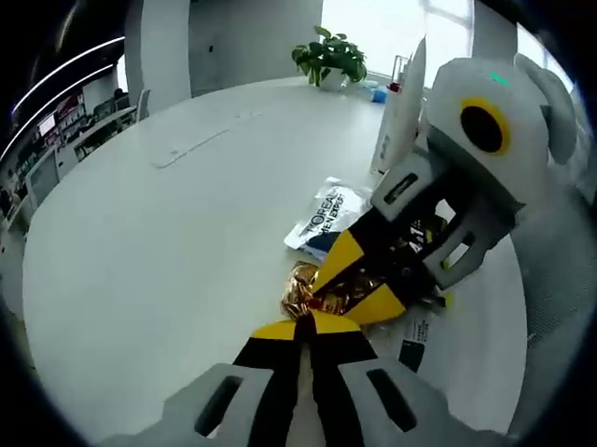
camera-to-spot at pixel (382, 85) distance = 169.5 cm.
distance from camera to the white table near (168, 223) = 17.5 cm.
the gold foil sachet near (299, 287) camera depth = 13.1 cm.
lens-to-spot at pixel (244, 206) distance = 19.9 cm.
